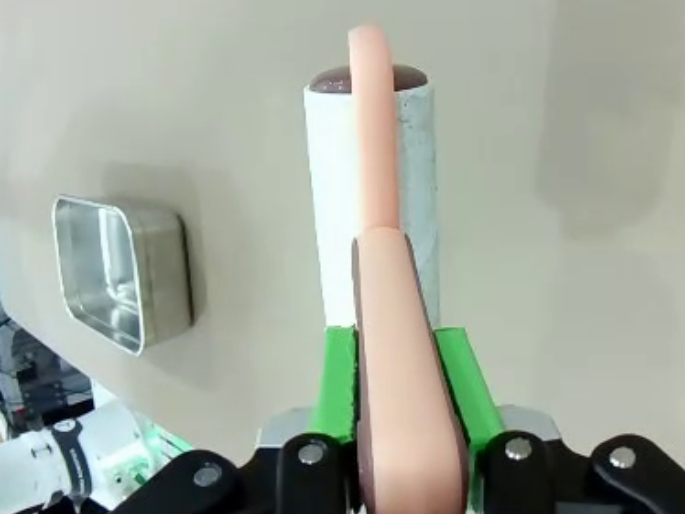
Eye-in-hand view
Of the point at (224, 59) and the lint roller seen at (367, 185), the one in front from the camera's view is the lint roller seen at (367, 185).
Of the point at (79, 227) and the point at (220, 185), the one in front from the camera's view is the point at (220, 185).
Of the point at (579, 401) and the point at (326, 42), the one in front from the camera's view is the point at (579, 401).
Of the point at (665, 74) and the point at (566, 350), the one in front from the camera's view is the point at (665, 74).
Taking depth into account, the point at (224, 59) and the lint roller seen at (367, 185) are 34.6 centimetres apart.
